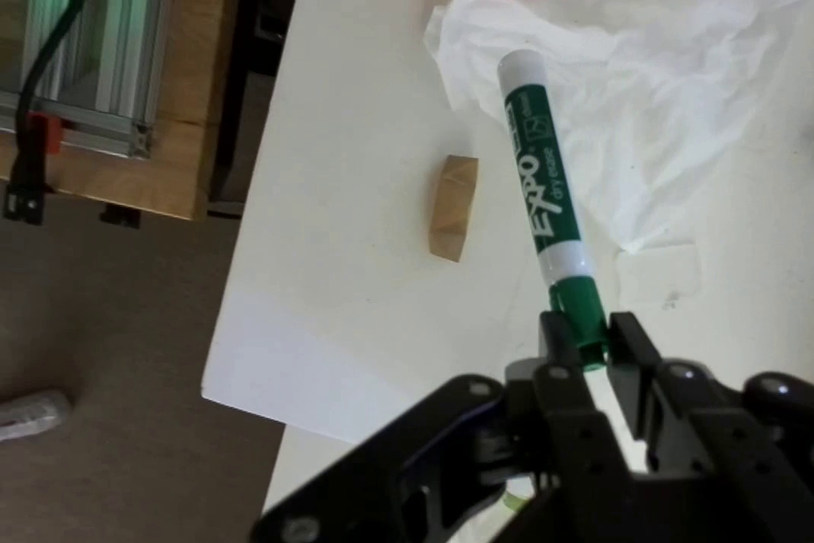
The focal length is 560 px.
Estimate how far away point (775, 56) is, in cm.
33.6
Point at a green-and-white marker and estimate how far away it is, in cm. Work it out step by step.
Position in the image: (547, 175)
Endpoints: (527, 216), (573, 205)
Span in pixels = √((573 - 527)² + (216 - 205)²) = 47 px
Physical span ≈ 1.6 cm
Depth = focal length · physical span / span in pixels = 560 · 1.6 / 47 = 19.1 cm
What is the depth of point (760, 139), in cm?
34.3
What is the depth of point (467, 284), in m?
0.36
